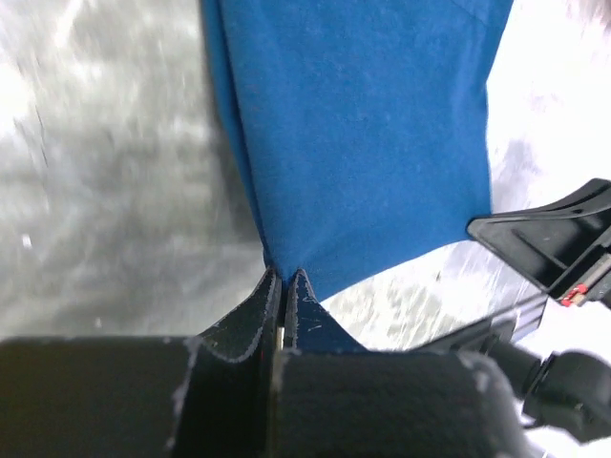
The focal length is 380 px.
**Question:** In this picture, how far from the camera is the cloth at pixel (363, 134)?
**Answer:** It's about 22.5 cm away.

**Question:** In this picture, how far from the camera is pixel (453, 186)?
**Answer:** It's about 28.7 cm away.

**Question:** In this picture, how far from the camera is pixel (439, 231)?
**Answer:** It's about 28.5 cm away.

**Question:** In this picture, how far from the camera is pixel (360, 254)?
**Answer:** It's about 23.4 cm away.

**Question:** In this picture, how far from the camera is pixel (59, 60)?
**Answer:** It's about 12.3 cm away.

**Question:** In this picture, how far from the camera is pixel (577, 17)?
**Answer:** It's about 42.1 cm away.

